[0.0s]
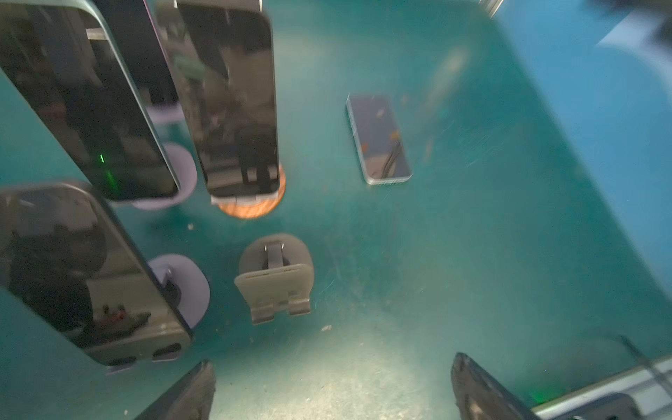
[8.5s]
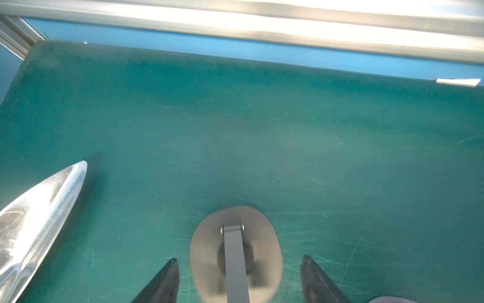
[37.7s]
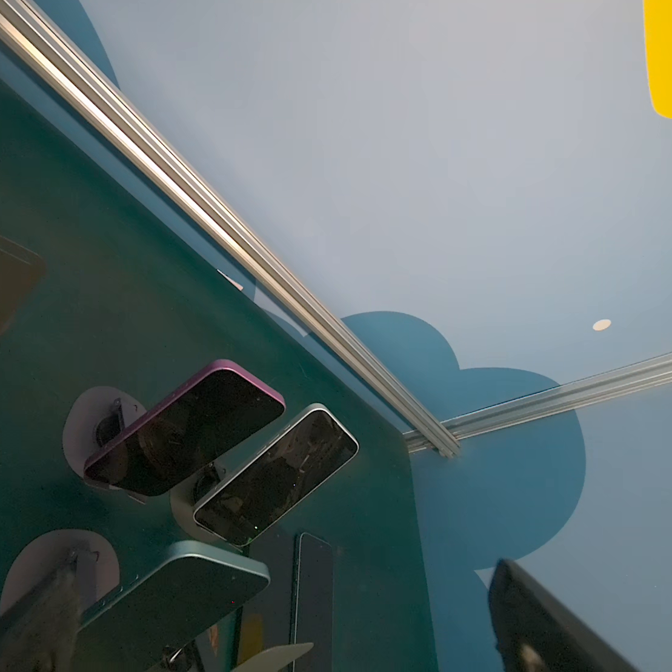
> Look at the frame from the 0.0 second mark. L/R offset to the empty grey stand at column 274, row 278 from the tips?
Estimate: 42 millimetres to the left.
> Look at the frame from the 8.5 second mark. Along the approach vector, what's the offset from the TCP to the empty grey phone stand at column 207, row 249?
The empty grey phone stand at column 207, row 249: 53 millimetres.
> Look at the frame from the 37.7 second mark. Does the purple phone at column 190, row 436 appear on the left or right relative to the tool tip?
For the purple phone at column 190, row 436, it's left.
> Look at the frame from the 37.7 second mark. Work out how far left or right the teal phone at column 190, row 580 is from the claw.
Maybe 44 millimetres to the left.
